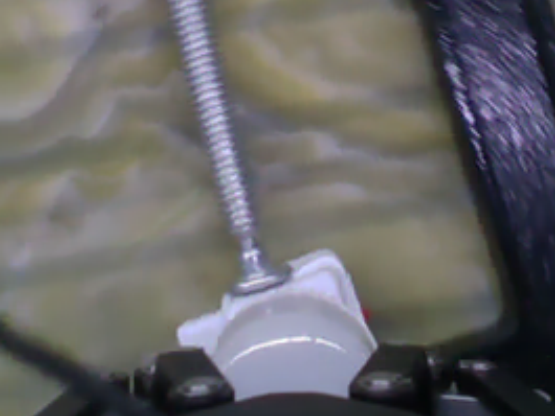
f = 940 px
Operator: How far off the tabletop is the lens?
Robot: 34.6 centimeters
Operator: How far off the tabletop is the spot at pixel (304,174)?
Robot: 0.0 centimeters
